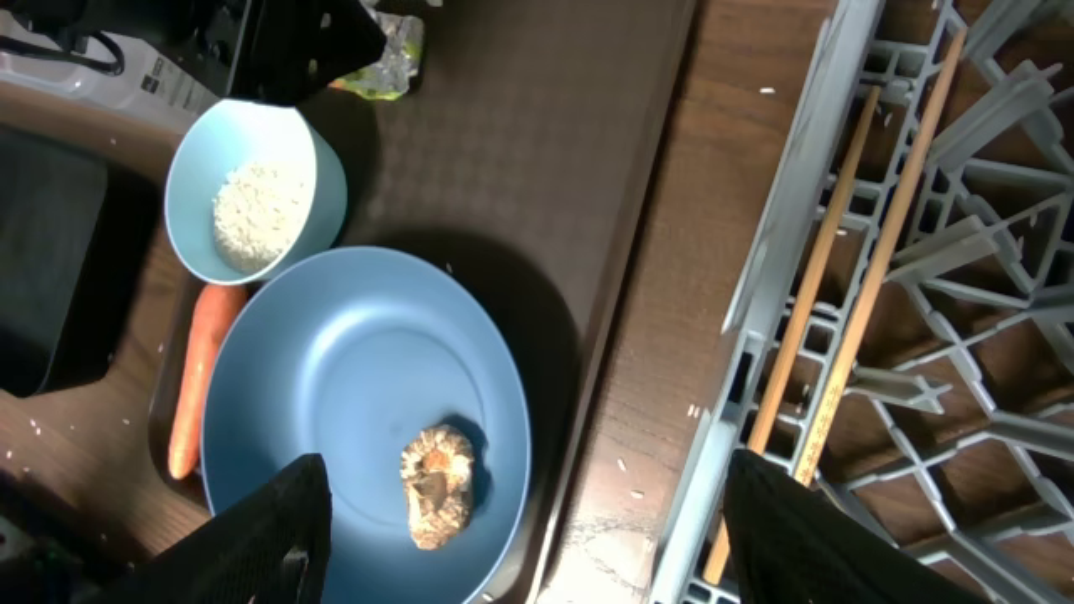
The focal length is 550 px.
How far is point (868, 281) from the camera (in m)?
0.237
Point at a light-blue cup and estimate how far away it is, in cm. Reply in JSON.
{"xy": [244, 133], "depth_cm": 35.4}
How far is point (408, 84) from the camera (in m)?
0.341
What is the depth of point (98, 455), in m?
0.411
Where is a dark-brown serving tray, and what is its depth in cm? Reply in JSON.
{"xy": [497, 165], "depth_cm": 32.4}
